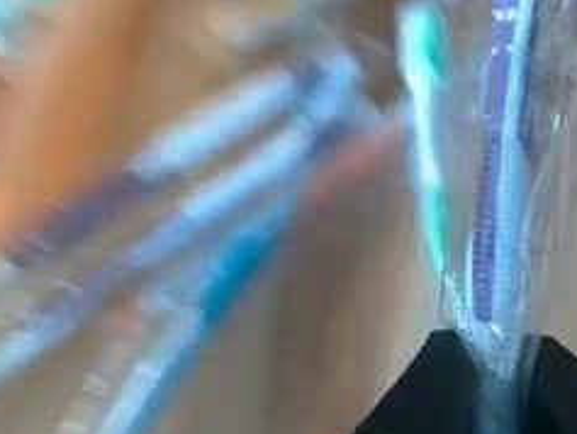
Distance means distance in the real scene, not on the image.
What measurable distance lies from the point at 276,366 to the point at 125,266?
5.9 centimetres

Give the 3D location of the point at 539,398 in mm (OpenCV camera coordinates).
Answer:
(27, 19, 80)

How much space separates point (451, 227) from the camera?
269mm

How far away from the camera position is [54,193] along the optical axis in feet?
0.89

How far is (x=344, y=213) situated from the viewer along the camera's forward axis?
10.81 inches

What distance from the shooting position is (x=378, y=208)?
27.6cm

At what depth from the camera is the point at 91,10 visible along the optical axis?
251 mm

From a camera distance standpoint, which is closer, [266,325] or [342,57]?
[266,325]

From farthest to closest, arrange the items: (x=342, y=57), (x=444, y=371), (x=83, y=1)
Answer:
(x=342, y=57)
(x=83, y=1)
(x=444, y=371)

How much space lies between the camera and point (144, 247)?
0.27 m

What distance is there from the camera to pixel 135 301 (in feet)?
0.88

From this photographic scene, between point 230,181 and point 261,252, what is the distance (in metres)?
0.03

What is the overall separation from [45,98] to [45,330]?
75 mm

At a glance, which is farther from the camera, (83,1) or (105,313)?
(105,313)

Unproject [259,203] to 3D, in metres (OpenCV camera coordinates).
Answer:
(-0.009, -0.004, 0.272)

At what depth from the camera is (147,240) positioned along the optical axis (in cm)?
27.0

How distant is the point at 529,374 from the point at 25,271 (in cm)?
21.1
